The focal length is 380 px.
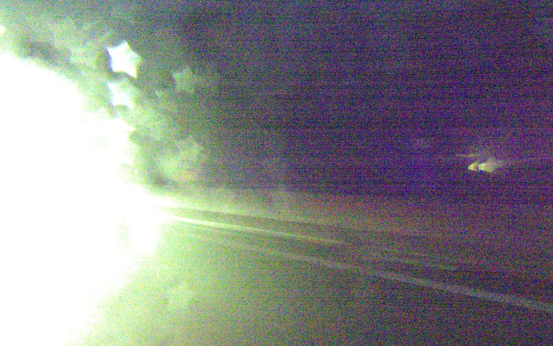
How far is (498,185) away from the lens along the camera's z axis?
613cm

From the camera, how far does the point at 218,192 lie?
9.65m

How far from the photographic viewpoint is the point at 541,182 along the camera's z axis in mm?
5829

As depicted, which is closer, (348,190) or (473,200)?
(473,200)

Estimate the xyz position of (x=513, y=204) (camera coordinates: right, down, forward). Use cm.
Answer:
(330, 43, 508)

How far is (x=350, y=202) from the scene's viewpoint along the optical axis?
6850mm

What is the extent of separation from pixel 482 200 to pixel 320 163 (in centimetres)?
526

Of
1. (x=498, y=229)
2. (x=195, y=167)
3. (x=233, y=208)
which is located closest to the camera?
(x=498, y=229)

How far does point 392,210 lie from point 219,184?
5208 mm

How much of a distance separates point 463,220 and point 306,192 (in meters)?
3.12

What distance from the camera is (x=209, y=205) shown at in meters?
9.84

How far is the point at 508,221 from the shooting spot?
5.09 meters

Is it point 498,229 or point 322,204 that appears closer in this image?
point 498,229

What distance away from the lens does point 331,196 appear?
23.8 ft

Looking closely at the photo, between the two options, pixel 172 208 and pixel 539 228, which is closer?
pixel 539 228

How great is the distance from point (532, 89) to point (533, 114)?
262cm

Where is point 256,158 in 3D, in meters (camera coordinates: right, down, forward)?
(-0.61, -0.43, 11.77)

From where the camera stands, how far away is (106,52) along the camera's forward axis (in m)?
1.62

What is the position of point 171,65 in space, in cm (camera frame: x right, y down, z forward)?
(-54, -54, 196)

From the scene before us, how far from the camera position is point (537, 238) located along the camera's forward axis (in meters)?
4.83

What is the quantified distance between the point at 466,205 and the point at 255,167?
7.12 m

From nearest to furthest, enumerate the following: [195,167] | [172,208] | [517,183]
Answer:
1. [517,183]
2. [172,208]
3. [195,167]

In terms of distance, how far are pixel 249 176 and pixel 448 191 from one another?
20.0ft
